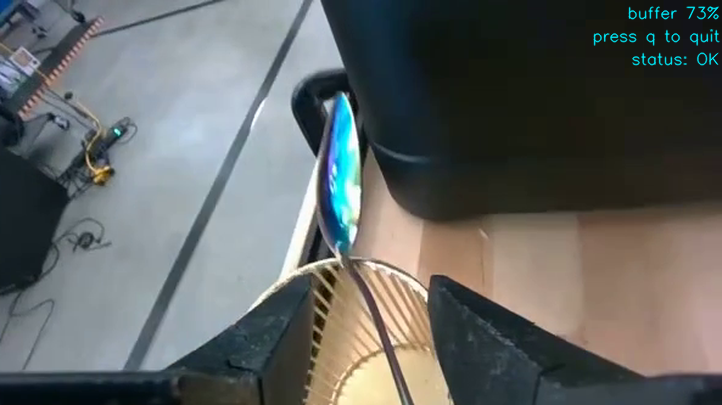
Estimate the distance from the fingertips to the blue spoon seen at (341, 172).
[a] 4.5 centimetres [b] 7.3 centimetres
[a]
